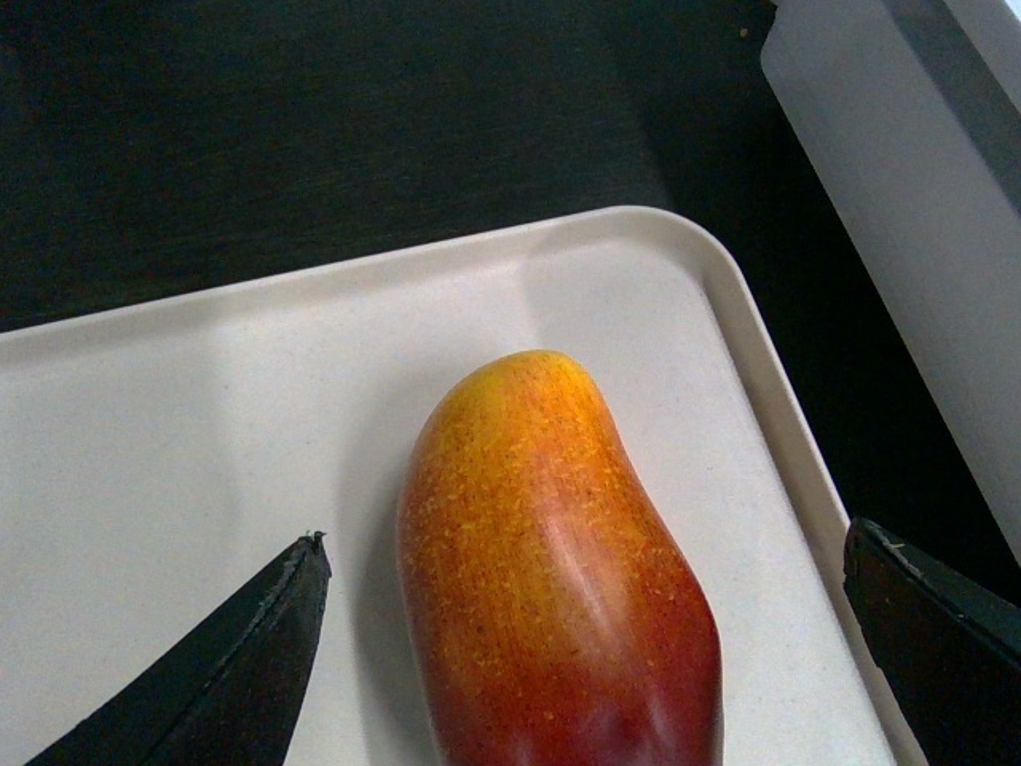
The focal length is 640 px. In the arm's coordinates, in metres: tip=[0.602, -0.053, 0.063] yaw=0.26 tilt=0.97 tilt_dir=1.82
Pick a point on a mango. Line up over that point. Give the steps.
Mango: at (557, 591)
Spot straight below the gripper: (573, 564)
Error right in the image ≈ -0.003 m
Error up in the image ≈ -0.005 m
Image right, in the arm's axes = (cos(yaw), sin(yaw)) = (cos(0.26), sin(0.26)) = (0.966, 0.257)
Image up, in the arm's axes = (-sin(yaw), cos(yaw)) = (-0.257, 0.966)
Move = error right × image right + error up × image up = -0.003 × (0.966, 0.257) + (-0.005) × (-0.257, 0.966) = (-0.002, -0.006) m
Goal = tip + move = (0.602, -0.053) + (-0.002, -0.006) = (0.600, -0.059) m
Distance to move = √((-0.002)² + (-0.006)²) = 0.006 m
Lined up before the move (within 0.02 m)? 0.006 < 0.02, so yes
